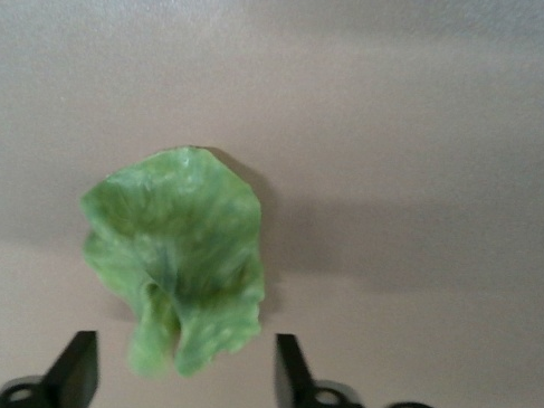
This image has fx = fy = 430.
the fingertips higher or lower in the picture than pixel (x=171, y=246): lower
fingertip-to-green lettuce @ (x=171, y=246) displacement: 0.008 m left, 0.040 m up, 0.030 m forward
